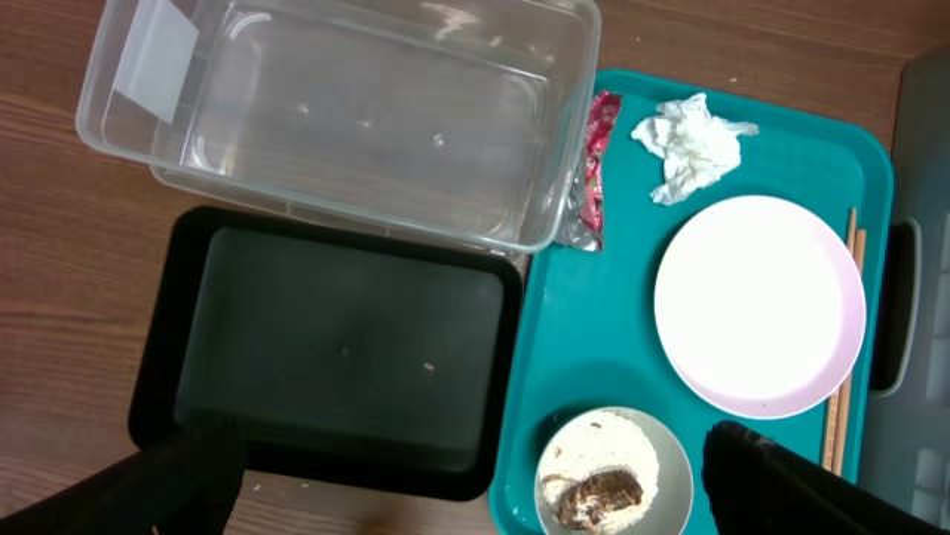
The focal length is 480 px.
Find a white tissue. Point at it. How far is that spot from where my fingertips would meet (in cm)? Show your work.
Where the fingertips would meet: pixel (471, 439), depth ≈ 9.5 cm
White tissue: pixel (688, 135), depth ≈ 40.2 cm
Forward = object depth − fingertip depth = 40.2 − 9.5 = 30.7 cm
Right of the fingertips ≈ 17.8 cm
Down from the fingertips ≈ -14.5 cm
Distance = √(forward² + right² + down²) = √(30.7² + 17.8² + (-14.5)²) = 38.3 cm
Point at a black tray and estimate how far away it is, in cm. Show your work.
Location: (331, 333)
Edges: (151, 324), (505, 386)
Size in the image = √((505 − 151)² + (386 − 324)²) = 359 px
Actual size ≈ 27.6 cm
Distance = focal length × actual size / size in the image = 480 × 27.6 / 359 = 36.9 cm
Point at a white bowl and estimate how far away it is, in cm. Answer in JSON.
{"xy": [677, 482], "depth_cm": 37.6}
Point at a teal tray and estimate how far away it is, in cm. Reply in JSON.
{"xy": [591, 363], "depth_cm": 41.1}
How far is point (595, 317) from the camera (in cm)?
41.4
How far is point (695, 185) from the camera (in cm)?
41.5
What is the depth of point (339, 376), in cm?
39.4
